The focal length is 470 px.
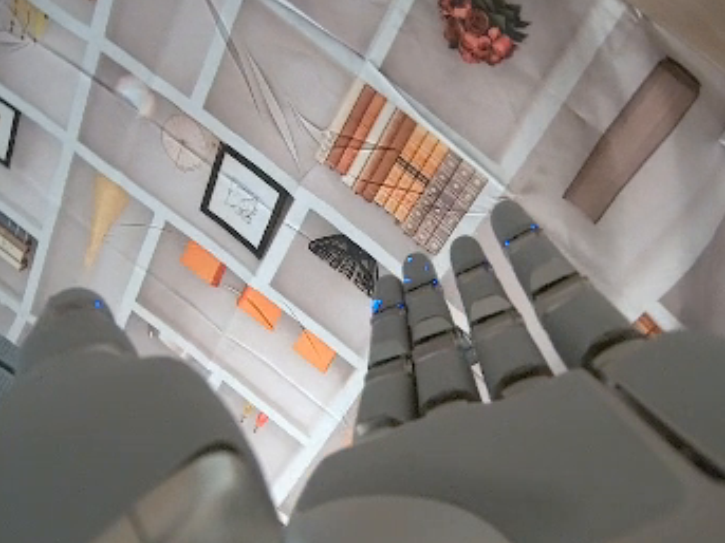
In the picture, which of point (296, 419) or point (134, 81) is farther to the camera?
point (296, 419)

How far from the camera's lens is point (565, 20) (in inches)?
18.82

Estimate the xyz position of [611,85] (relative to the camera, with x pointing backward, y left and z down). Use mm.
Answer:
(-483, -259, -177)

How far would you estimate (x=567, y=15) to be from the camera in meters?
0.477

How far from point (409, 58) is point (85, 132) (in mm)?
455

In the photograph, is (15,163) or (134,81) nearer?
(134,81)

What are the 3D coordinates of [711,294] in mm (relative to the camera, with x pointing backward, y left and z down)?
(-518, -396, 25)

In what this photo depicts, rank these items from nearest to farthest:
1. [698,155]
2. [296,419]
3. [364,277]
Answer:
[698,155] → [364,277] → [296,419]

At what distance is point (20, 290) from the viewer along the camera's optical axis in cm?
79.8

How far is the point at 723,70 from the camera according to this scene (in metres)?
0.449

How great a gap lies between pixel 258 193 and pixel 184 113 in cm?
13.1

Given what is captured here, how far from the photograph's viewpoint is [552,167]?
51.4cm

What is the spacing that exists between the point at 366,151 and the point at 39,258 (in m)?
0.564

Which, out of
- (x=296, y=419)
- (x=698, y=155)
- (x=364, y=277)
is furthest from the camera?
(x=296, y=419)

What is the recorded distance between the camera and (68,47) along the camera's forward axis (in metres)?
0.634

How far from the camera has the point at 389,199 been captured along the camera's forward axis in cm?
57.2

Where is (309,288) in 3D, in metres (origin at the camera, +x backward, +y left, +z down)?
(-0.638, 0.070, 0.022)

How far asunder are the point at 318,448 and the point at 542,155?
0.494 metres

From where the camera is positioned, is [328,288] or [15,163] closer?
[328,288]

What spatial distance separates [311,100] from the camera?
56.4 cm

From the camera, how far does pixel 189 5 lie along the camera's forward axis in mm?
572

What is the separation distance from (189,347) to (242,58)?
39.2 cm

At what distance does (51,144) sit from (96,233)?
0.409 ft
